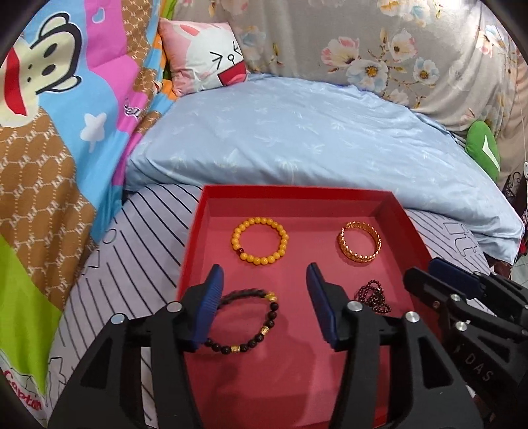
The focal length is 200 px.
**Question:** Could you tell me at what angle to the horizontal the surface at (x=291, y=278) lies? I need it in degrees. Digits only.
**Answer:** 1

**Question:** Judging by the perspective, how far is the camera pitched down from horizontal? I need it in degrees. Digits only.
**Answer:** 45

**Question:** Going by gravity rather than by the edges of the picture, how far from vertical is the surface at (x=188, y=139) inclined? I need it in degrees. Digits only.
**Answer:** 87

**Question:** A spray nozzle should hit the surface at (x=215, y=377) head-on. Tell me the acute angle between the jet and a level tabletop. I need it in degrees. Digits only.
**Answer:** 90

